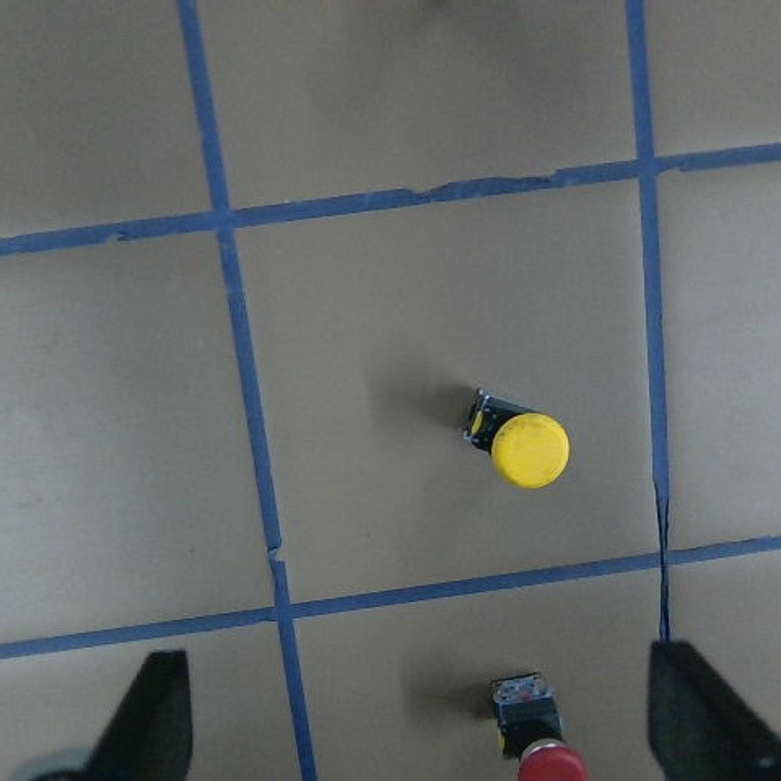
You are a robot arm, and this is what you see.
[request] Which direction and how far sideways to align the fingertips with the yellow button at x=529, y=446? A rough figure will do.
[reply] Right: 7 cm
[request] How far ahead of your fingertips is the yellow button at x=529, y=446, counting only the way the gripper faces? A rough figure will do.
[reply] 21 cm
